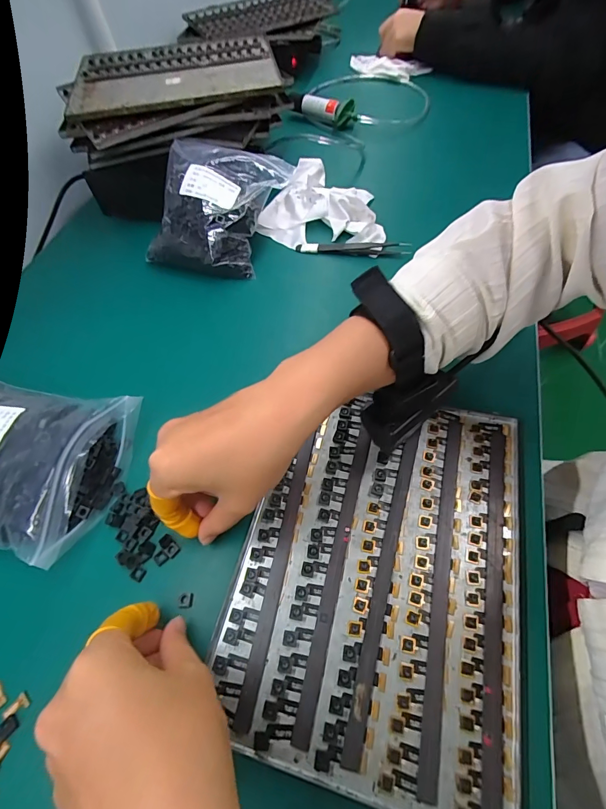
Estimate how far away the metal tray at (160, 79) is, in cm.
47.9
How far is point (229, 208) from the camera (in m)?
0.405
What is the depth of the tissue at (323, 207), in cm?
46.4
